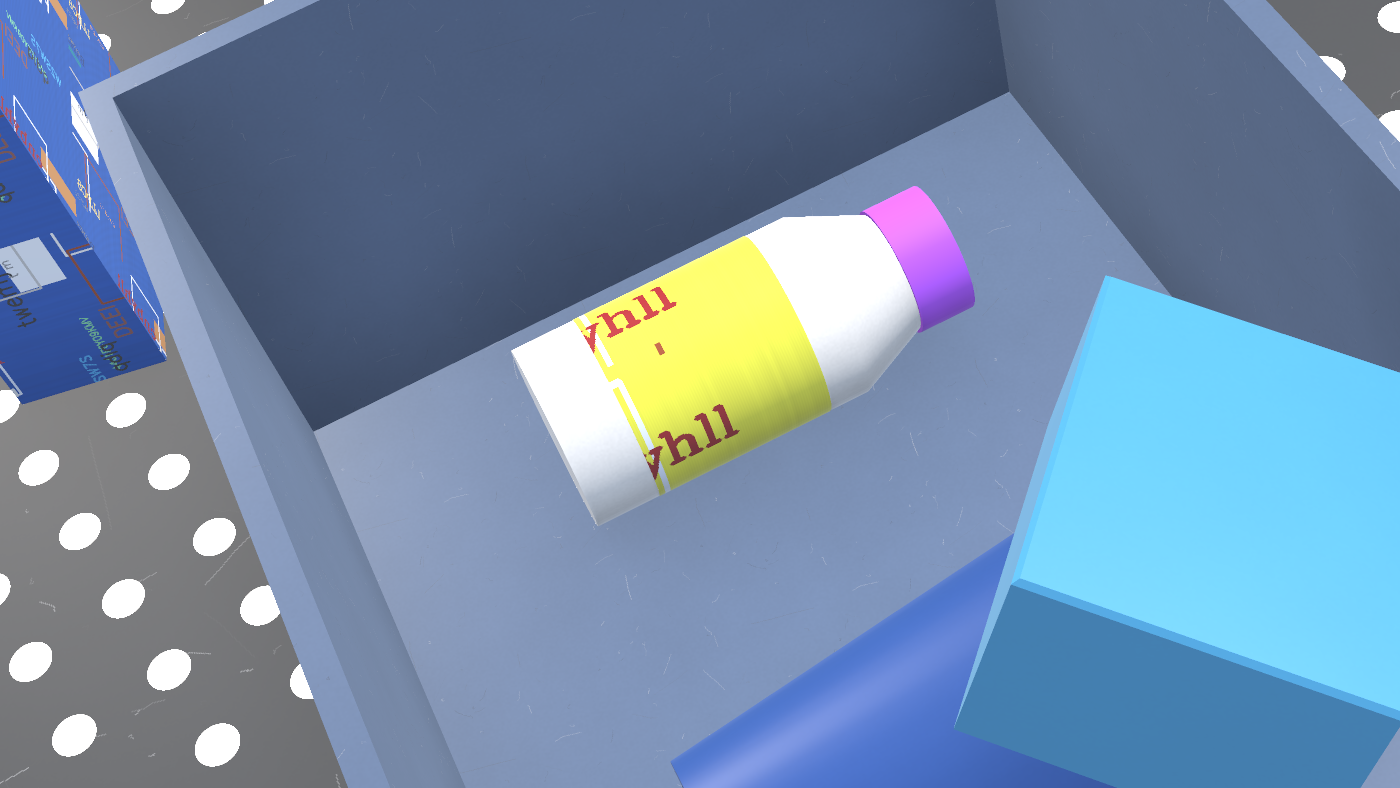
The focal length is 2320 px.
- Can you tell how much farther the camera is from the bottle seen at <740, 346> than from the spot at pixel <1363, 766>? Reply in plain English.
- Taking the spot at pixel <1363, 766> as the reference, the bottle seen at <740, 346> is farther away by 15.4 cm.
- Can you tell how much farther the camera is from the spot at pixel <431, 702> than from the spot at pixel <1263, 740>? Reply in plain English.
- Taking the spot at pixel <1263, 740> as the reference, the spot at pixel <431, 702> is farther away by 16.1 cm.
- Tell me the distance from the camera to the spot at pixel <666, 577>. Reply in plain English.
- The camera is separated from the spot at pixel <666, 577> by 50.7 cm.
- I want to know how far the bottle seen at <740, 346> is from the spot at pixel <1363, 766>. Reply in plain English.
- The bottle seen at <740, 346> and the spot at pixel <1363, 766> sit about 18.8 cm from each other.
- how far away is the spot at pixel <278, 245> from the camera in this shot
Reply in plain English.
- The camera is separated from the spot at pixel <278, 245> by 50.6 cm.
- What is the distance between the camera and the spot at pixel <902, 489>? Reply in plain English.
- The spot at pixel <902, 489> lies at roughly 50.8 cm from the camera.
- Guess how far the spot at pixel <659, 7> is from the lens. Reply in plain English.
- From the viewpoint of this photo, the spot at pixel <659, 7> is 50.3 cm away.
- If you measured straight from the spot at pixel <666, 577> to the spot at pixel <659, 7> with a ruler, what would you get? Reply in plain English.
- The direct distance between the spot at pixel <666, 577> and the spot at pixel <659, 7> works out to 12.4 cm.
